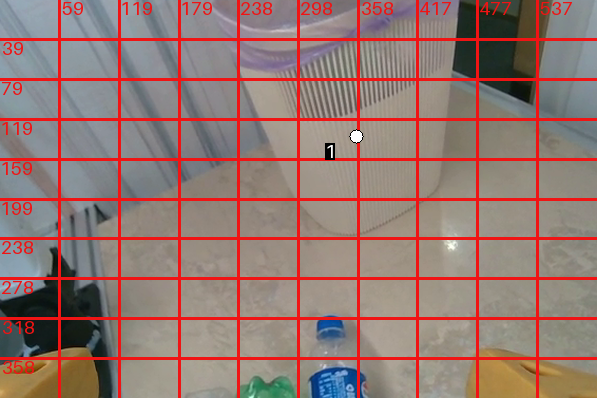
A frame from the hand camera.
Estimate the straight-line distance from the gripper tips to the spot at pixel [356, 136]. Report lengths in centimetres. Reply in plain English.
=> Approximately 38.9 cm.
